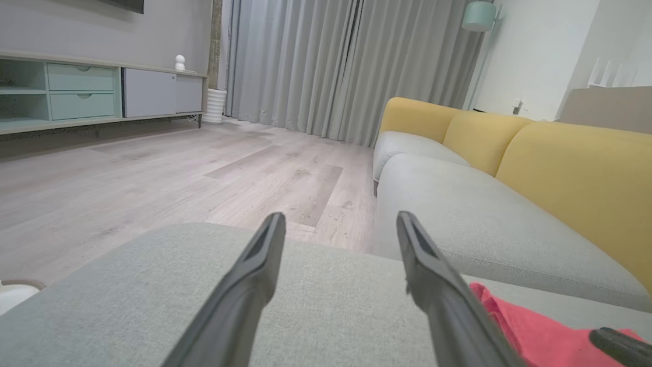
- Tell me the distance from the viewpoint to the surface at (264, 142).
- 282 centimetres
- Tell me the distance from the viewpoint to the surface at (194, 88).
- 259 centimetres
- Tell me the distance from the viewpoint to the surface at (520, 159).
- 134 centimetres
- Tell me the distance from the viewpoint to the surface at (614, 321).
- 35 centimetres
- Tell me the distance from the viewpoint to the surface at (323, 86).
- 363 centimetres
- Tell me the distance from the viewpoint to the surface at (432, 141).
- 246 centimetres
